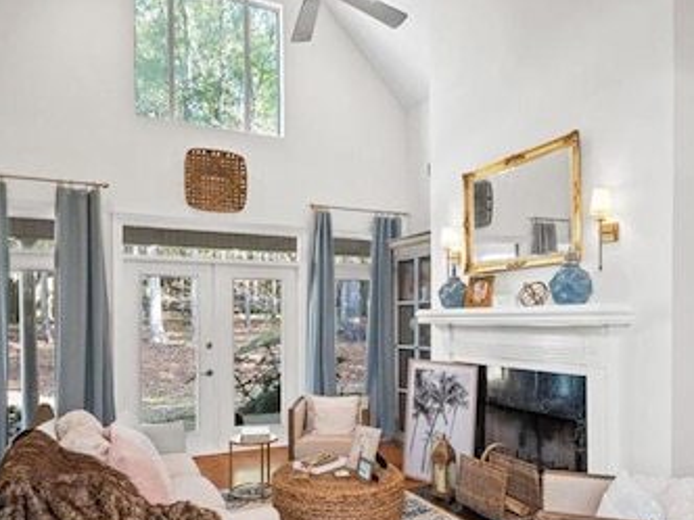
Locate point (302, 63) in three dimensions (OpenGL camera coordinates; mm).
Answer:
(-453, 1979, -6029)

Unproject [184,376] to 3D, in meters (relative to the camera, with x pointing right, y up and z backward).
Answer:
(-1.53, -1.11, -5.46)

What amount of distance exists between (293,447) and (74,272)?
233 cm

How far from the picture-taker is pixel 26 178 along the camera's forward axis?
481 centimetres

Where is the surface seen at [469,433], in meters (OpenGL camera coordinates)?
(0.86, -1.22, -4.03)

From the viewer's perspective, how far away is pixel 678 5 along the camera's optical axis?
3081 millimetres

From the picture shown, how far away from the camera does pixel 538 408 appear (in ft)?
12.4

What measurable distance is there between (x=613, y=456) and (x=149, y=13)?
17.2 feet

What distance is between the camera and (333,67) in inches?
243

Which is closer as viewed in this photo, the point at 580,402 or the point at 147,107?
the point at 580,402

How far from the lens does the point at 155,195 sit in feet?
17.5

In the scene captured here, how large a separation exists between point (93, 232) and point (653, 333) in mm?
4231

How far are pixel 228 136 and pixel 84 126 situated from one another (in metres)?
1.26

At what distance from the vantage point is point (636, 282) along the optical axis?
10.4ft

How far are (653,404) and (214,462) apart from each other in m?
3.67

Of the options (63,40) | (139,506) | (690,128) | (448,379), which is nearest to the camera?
(139,506)

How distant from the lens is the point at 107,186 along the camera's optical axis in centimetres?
509

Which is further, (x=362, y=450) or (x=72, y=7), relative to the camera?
(x=72, y=7)

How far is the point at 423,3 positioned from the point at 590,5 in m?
2.08

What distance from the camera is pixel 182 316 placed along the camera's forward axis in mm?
5491

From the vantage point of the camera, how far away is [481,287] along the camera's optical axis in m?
4.30

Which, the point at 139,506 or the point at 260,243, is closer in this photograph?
the point at 139,506

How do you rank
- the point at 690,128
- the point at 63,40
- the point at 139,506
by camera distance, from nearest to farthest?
1. the point at 139,506
2. the point at 690,128
3. the point at 63,40
